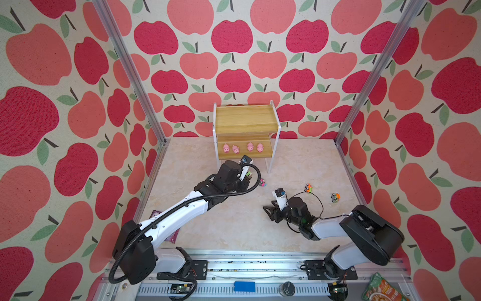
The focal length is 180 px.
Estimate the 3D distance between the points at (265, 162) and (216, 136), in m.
0.427
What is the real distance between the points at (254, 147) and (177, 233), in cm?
55.6
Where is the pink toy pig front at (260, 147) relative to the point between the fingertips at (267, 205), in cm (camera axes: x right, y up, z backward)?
-3.4, 28.9, -4.3
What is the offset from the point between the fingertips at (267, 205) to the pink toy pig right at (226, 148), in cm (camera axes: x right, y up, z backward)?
-20.9, 28.2, -3.6
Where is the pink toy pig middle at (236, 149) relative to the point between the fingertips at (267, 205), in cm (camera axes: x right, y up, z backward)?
-15.8, 27.5, -2.9
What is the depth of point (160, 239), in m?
0.435
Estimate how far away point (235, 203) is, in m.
0.950
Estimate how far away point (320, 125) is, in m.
1.186
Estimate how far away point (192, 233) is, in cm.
85.2
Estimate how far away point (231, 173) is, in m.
0.599
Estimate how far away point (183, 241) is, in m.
0.833
